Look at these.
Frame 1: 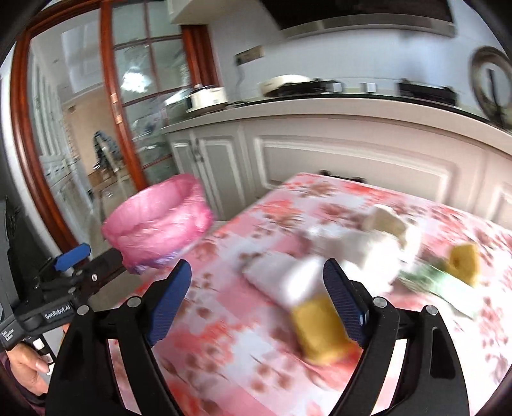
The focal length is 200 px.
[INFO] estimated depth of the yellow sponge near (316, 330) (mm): 154
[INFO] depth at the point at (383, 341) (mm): 50
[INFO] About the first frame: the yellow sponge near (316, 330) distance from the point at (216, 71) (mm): 1700
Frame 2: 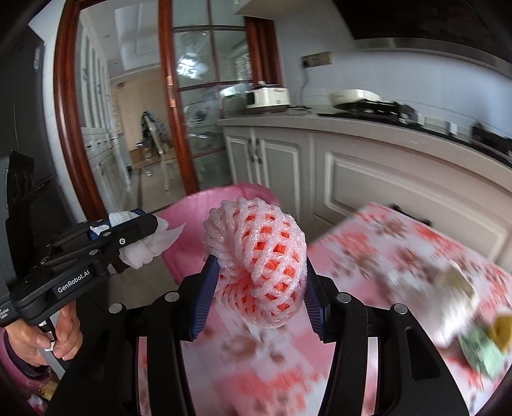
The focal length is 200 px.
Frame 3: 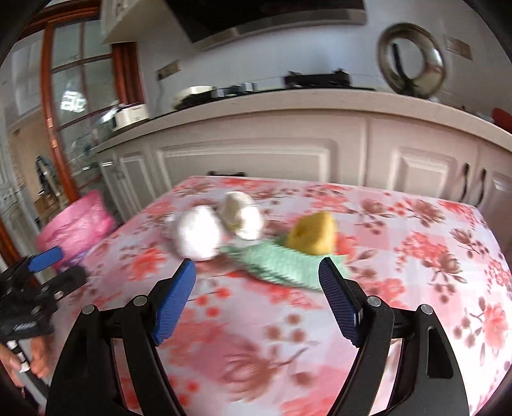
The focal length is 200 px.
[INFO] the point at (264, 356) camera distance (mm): 145
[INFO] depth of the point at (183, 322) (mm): 183
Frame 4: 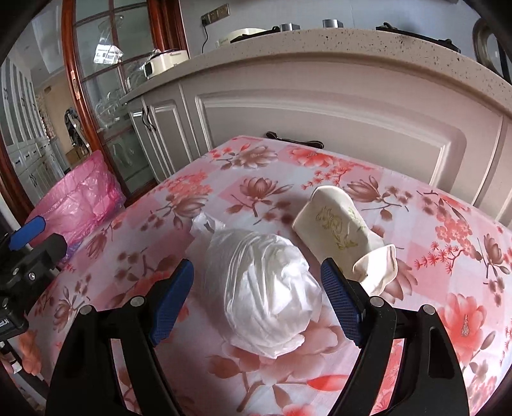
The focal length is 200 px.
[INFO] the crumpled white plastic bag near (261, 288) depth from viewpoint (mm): 82
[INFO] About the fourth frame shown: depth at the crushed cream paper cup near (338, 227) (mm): 136
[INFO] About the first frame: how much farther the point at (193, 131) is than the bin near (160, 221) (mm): 598
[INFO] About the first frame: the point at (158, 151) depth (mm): 1304
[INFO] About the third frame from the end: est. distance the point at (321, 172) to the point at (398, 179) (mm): 277
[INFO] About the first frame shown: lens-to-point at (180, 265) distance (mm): 104
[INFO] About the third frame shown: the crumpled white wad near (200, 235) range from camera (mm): 238
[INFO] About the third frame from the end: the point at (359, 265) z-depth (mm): 293
